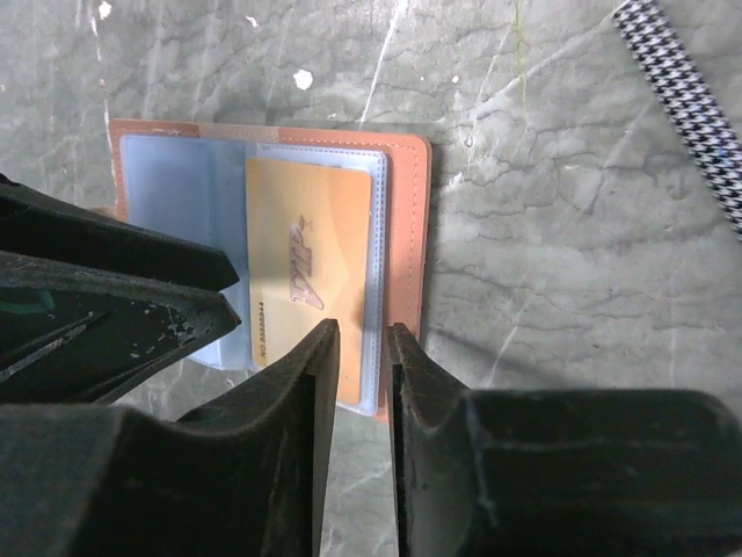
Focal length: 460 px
forward reach from the fingertips to the thin pale card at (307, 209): 1.4 in.
lateral correction for the thin pale card: Left.
